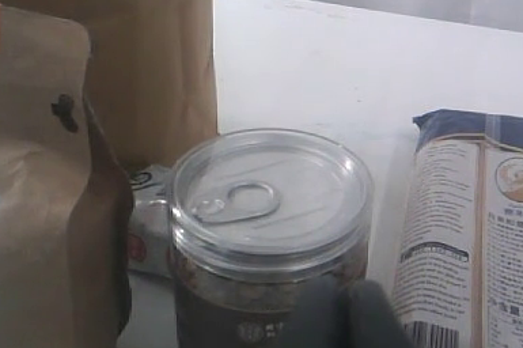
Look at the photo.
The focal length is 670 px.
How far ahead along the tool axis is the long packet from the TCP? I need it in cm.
The approach depth from the fingertips to the long packet is about 23.2 cm.
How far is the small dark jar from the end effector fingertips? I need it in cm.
The distance separating the small dark jar from the fingertips is 12.0 cm.
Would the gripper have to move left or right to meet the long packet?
Relative to my fingers, the long packet is on my right.
